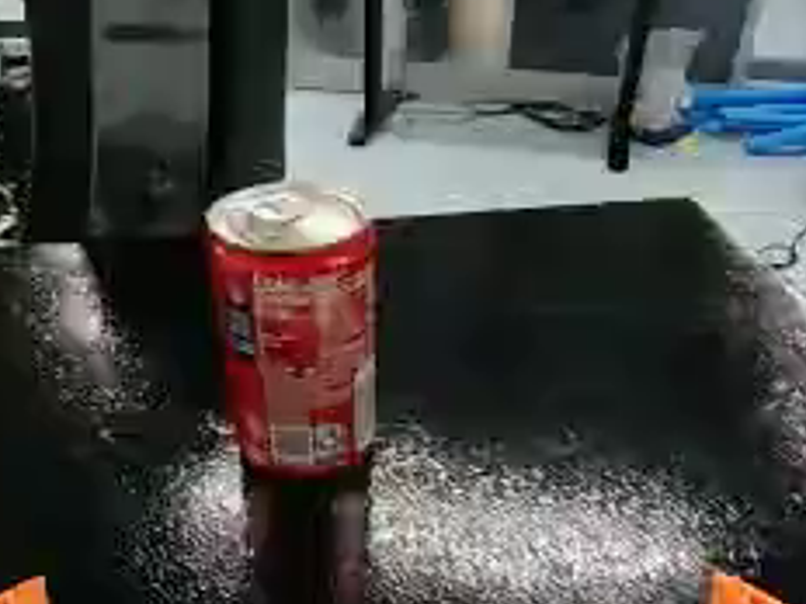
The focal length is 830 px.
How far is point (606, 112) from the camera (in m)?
3.148
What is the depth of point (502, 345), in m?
0.415
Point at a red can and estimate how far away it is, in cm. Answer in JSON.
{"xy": [286, 244], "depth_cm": 27.0}
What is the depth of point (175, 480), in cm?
33.4
